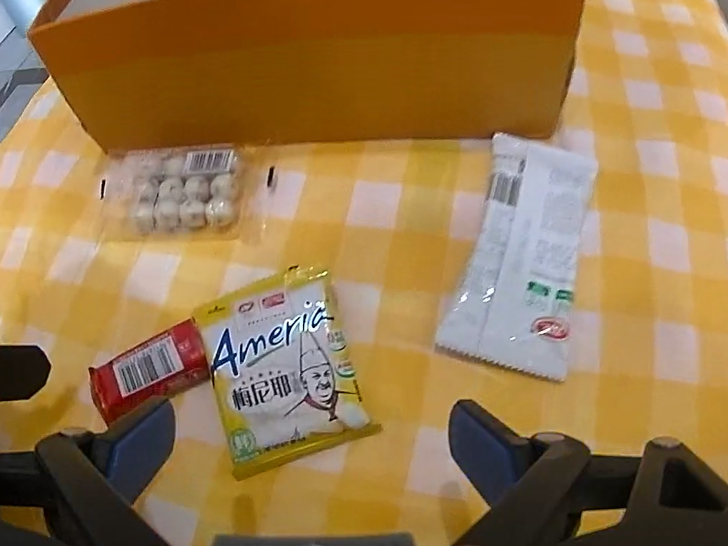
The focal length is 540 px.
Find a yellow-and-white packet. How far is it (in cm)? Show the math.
Position in the image: (290, 362)
Edges: (251, 284), (308, 454)
Size in the image = sqrt((308 - 251)**2 + (454 - 284)**2) = 179 px
True size ~ 8.2 cm
Distance = focal length * true size / size in the image = 540 * 8.2 / 179 = 24.7 cm
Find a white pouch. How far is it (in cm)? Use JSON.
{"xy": [524, 259], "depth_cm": 24.7}
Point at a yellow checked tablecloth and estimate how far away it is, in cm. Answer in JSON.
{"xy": [664, 198], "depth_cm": 26.0}
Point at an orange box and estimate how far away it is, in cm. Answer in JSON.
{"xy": [321, 62], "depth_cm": 26.1}
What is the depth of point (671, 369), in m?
0.22
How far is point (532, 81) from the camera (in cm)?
25.6
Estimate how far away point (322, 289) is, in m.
0.24
